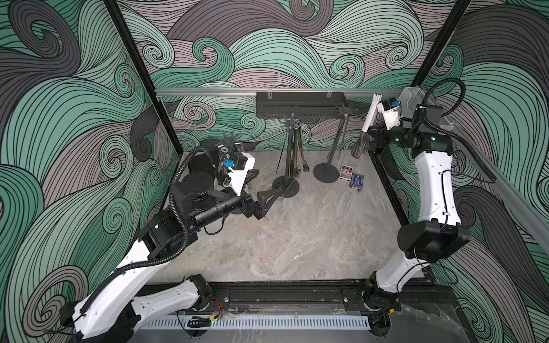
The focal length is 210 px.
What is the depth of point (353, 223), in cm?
94.8
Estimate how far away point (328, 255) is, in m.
0.856
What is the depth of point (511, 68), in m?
0.587
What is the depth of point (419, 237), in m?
0.458
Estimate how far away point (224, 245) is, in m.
0.882
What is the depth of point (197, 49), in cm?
84.9
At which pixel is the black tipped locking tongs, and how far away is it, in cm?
(297, 131), 75.3 cm
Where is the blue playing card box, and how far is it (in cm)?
(356, 181), 107.7 cm
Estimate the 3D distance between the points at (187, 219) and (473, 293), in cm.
94.6
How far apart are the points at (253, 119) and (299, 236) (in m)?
0.639
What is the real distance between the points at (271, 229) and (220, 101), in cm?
66.8
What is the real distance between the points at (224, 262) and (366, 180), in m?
0.814
